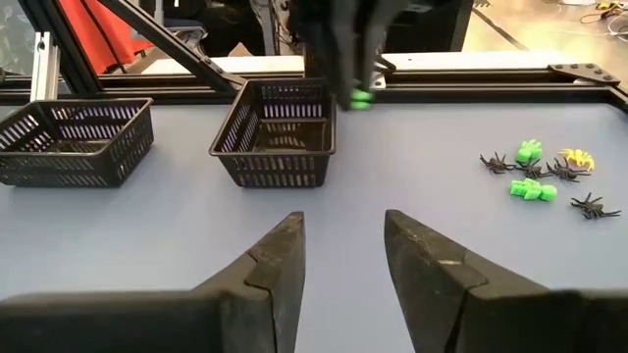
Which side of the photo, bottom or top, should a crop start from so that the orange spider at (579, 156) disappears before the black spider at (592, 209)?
top

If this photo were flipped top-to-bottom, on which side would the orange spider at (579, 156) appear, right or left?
right

